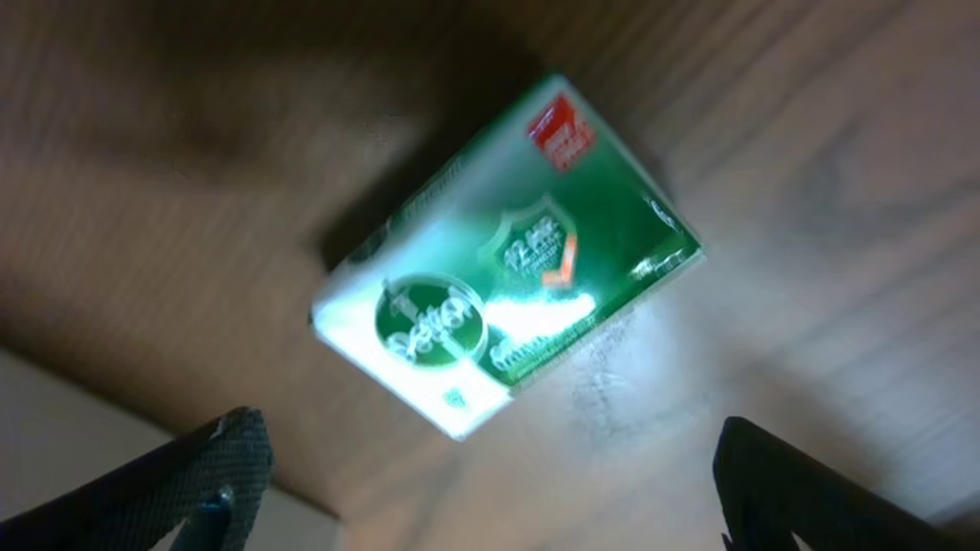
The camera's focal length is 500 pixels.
Operator: What length does the green soap packet have?
Robot: ~3.3 in.
Operator: Is the green soap packet's width under 1 in? Yes or no?
Robot: No.
Operator: From the camera, how far is the green soap packet?
Robot: ~4.3 in.
